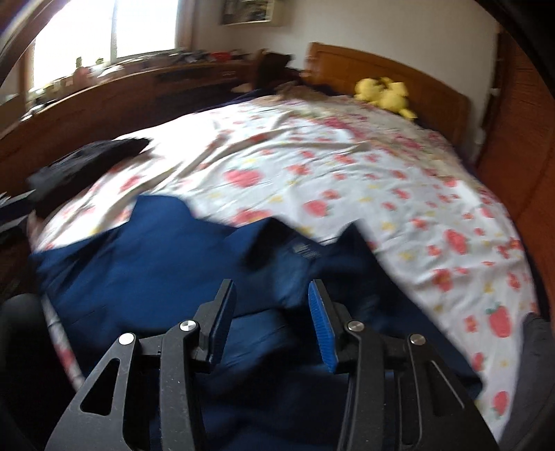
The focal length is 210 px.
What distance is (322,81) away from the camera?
52.20 inches

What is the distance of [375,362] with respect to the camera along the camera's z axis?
5.4 centimetres

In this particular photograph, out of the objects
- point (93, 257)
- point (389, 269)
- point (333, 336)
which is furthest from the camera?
point (389, 269)

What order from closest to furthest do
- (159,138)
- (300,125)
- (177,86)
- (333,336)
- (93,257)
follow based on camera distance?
(333,336) → (93,257) → (159,138) → (300,125) → (177,86)

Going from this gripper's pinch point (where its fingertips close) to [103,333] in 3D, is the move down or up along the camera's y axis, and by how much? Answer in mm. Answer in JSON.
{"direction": "down", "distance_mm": 44}

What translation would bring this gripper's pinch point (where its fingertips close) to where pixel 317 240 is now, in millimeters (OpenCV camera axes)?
(65, -27, 179)

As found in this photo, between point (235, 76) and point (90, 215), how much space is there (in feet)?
5.190

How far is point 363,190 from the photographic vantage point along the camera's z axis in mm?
424

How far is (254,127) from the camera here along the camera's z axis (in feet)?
2.051

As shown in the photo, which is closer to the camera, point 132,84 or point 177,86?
point 132,84

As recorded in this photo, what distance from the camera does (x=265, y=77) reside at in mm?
1075

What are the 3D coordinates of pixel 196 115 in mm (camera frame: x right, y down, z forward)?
(-293, -453, 690)

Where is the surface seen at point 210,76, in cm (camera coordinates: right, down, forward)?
(-43.3, -110.3, 114.4)

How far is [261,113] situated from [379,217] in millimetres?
660

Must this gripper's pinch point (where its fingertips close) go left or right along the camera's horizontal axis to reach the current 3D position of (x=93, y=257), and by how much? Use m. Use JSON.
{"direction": "left", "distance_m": 0.193}

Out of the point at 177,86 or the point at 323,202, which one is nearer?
the point at 323,202

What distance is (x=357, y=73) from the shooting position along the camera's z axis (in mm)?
1166

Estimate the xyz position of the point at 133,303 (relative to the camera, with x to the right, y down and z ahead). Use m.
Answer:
(-0.118, 0.058, 0.145)

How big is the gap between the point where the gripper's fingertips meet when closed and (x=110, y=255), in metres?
0.181

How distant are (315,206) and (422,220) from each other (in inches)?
9.60

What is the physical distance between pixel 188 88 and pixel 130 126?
46.4 cm

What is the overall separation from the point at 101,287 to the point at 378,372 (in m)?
0.216

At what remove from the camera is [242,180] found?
397mm

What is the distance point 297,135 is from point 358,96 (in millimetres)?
990

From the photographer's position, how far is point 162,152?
1.461ft

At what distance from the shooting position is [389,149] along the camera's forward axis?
2.284 feet

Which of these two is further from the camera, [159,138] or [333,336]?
[159,138]
